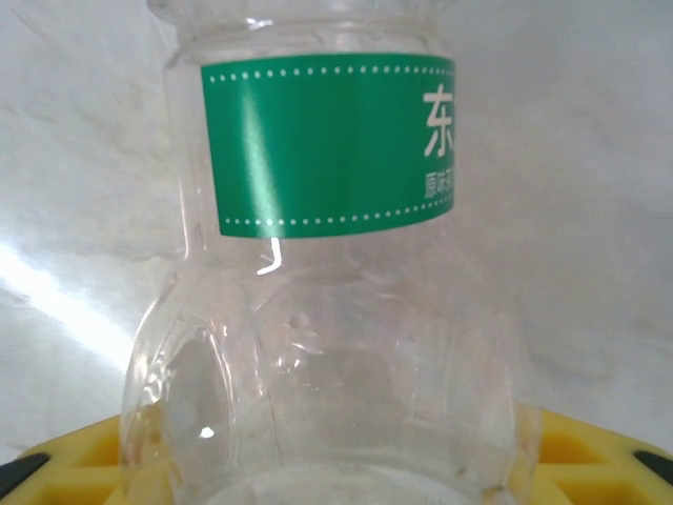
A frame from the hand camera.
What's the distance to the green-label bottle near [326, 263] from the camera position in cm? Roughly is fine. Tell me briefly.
I'd estimate 13cm.
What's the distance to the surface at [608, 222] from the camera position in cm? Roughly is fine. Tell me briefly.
I'd estimate 13cm.
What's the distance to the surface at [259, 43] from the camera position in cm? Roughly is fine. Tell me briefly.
I'd estimate 12cm.
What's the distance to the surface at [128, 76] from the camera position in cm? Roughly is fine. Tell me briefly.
I'd estimate 12cm.
